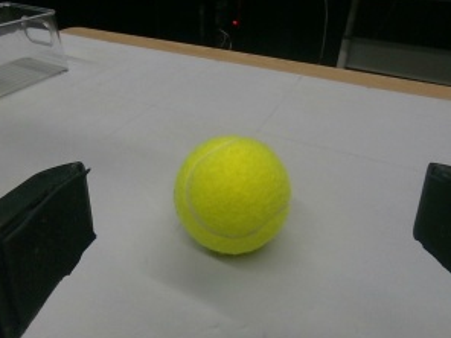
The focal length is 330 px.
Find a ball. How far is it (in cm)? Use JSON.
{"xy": [233, 195], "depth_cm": 15.9}
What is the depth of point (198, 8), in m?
1.473
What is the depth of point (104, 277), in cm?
18.6
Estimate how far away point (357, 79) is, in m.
0.433
